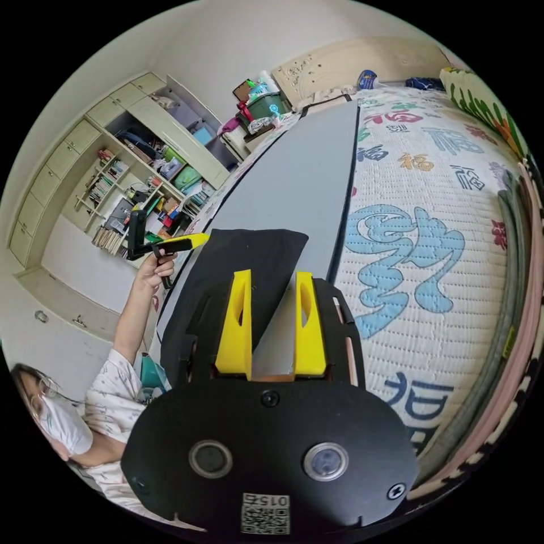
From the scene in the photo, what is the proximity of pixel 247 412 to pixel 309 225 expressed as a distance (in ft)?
0.932

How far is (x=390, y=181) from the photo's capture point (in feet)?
0.711

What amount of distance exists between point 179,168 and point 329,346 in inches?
126.79

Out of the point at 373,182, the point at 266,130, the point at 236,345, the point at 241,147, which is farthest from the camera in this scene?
the point at 241,147

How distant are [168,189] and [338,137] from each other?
9.085 feet

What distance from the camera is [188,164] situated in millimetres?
2178

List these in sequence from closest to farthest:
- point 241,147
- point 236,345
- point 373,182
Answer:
1. point 236,345
2. point 373,182
3. point 241,147

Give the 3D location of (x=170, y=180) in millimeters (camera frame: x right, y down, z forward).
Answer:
(-1696, -1590, 2114)

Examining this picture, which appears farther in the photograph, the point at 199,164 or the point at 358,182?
the point at 199,164

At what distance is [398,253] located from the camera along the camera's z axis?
0.176 meters

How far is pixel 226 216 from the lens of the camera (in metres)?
0.529

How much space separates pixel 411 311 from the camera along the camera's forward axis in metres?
0.141

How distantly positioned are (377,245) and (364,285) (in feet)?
0.209

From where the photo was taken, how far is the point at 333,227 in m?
0.245

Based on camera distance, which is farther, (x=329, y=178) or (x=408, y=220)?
(x=329, y=178)

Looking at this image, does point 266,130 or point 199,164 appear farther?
point 199,164

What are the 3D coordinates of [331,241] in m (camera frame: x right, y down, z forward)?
(0.095, -0.051, 0.236)

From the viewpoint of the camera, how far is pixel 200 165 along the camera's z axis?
2.330 m

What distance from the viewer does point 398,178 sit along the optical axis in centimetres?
20.8

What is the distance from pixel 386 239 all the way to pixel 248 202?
414 mm

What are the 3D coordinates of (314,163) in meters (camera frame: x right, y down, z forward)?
(0.125, -0.315, 0.381)

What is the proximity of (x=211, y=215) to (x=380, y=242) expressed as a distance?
0.703 metres

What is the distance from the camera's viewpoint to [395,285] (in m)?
0.166
